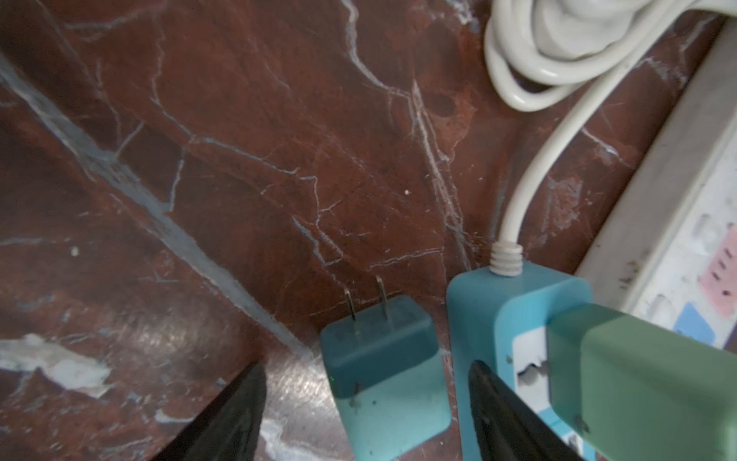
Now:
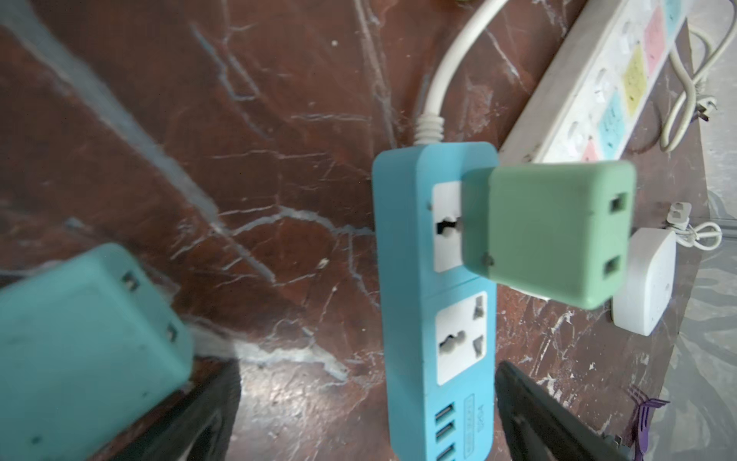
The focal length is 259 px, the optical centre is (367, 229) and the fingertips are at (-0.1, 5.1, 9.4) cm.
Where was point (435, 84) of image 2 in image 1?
[512, 211]
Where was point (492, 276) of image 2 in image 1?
[588, 441]
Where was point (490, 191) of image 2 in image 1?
[582, 358]
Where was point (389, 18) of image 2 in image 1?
[459, 150]
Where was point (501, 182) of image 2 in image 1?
[596, 355]
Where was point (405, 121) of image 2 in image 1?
[478, 240]
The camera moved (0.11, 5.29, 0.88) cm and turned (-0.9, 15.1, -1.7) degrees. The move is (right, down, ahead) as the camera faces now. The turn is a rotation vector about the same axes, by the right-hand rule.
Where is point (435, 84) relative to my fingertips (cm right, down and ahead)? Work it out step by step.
Same point in image 1: (512, 211)
Lens distortion: small
With the camera's turn undone = (512, 211) rotated by (0.9, -15.1, 1.7) degrees = (433, 212)
Parallax in y = 212 - 84 = 128 px
Pixels from centre = 212 - 229 = -17 px
Depth = (focal length * move down - pixels from centre * move ahead) / parallax = (259 * 5.29 - (-17) * 0.88) / 128 = (1370.11 - (-14.96)) / 128 = 1385.07 / 128 = 10.8 cm
Right of the camera ≈ 2.9 cm
Down from the camera ≈ -5.7 cm
Offset = (right, down, depth) - fingertips = (2.9, -5.7, 10.8) - (-0.1, 5.1, 9.4) = (3.0, -10.8, 1.4) cm
Between the fingers? no
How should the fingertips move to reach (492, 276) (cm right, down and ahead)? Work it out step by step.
Same point in image 1: (588, 441)
Lens distortion: small
With the camera's turn undone = (588, 441) rotated by (0.9, -15.1, 1.7) degrees = (483, 407)
Parallax in y = 407 - 276 = 131 px
Pixels from centre = 407 - 229 = 178 px
Depth = (focal length * move down - pixels from centre * move ahead) / parallax = (259 * 5.29 - 178 * 0.88) / 131 = (1370.11 - 156.64) / 131 = 1213.47 / 131 = 9.3 cm
Right of the camera = (x - centre x) * depth / focal length = (492 - 367) * 9.3 / 259 = 4.5 cm
Down from the camera = (y - centre y) * depth / focal length = (276 - 229) * 9.3 / 259 = 1.7 cm
Offset = (right, down, depth) - fingertips = (4.5, 1.7, 9.3) - (-0.1, 5.1, 9.4) = (4.6, -3.4, -0.1) cm
Between the fingers? no
